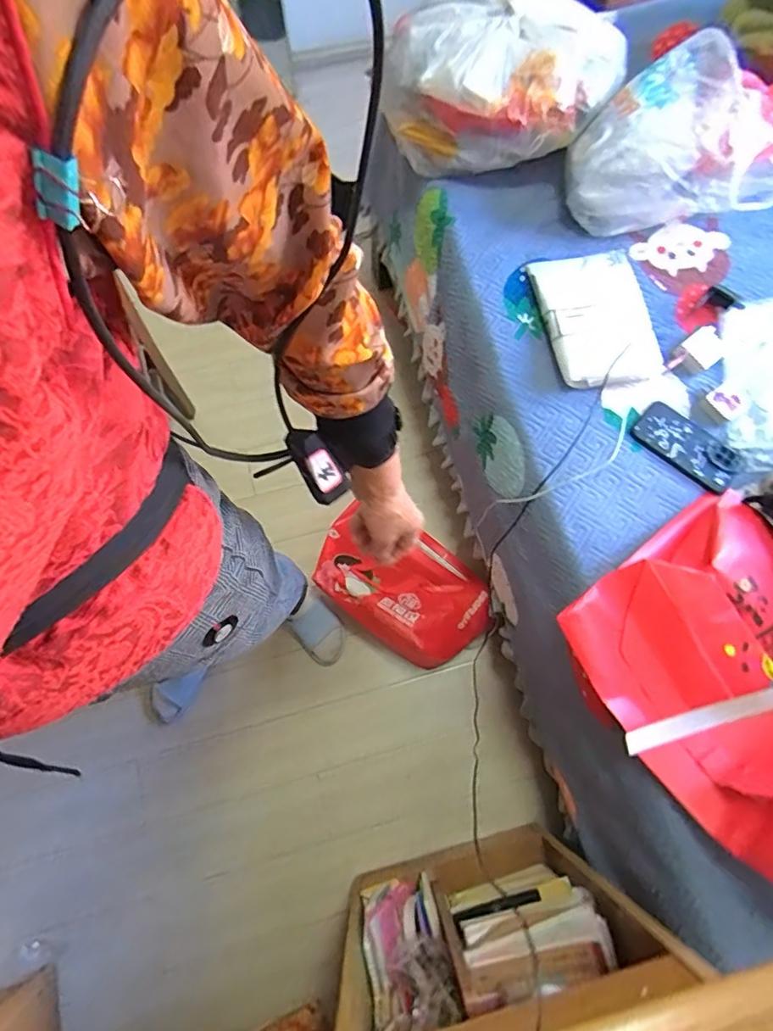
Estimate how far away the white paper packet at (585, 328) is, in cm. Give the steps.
Edges: (574, 258), (616, 385)
Real size parallel to the image plane ≈ 22.1 cm
Apparent size = √((616 − 574)² + (385 − 258)²) = 134 px
Focal length ≈ 540 px
Distance = focal length × real size / apparent size = 540 × 22.1 / 134 = 89.1 cm
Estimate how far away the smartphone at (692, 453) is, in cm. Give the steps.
Edges: (641, 414), (733, 479)
Real size parallel to the image plane ≈ 17.5 cm
Apparent size = √((733 − 641)² + (479 − 414)²) = 113 px
Distance = focal length × real size / apparent size = 540 × 17.5 / 113 = 83.6 cm
